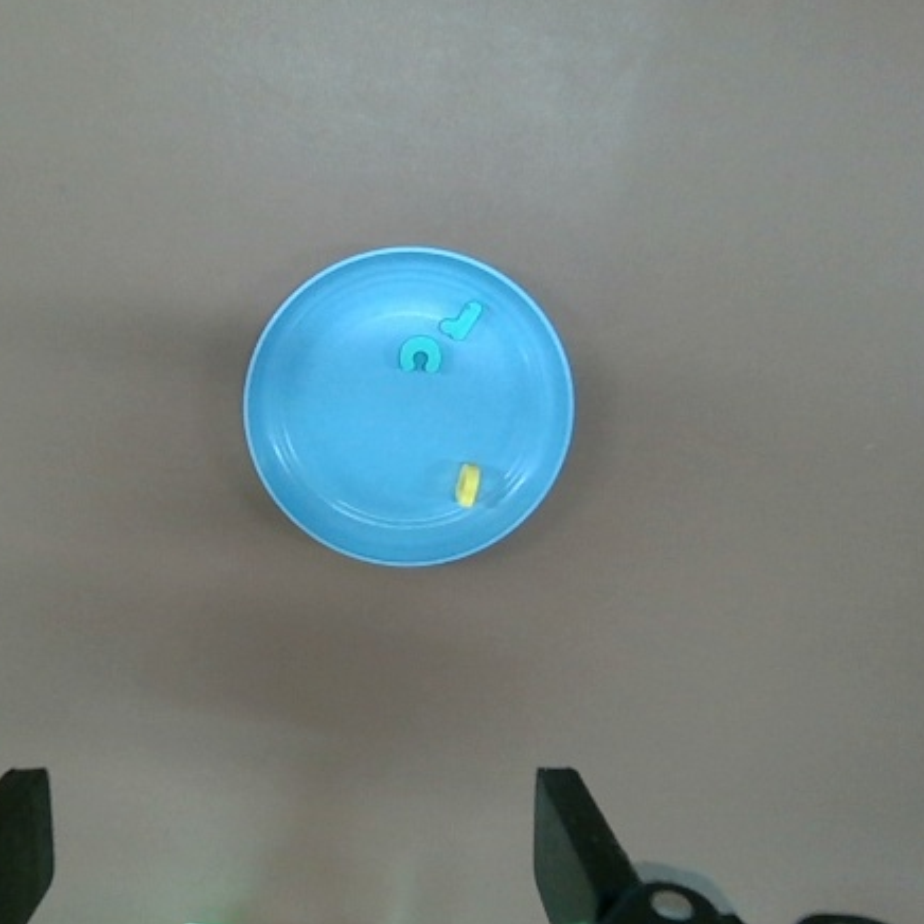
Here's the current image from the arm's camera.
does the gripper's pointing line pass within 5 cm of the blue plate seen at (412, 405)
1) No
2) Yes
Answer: 1) No
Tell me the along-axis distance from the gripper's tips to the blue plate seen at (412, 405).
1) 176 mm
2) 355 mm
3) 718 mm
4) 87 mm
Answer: 2) 355 mm
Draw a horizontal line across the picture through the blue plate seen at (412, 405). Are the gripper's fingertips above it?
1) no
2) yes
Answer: 1) no
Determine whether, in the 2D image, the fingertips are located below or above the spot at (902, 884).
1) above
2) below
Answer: 1) above
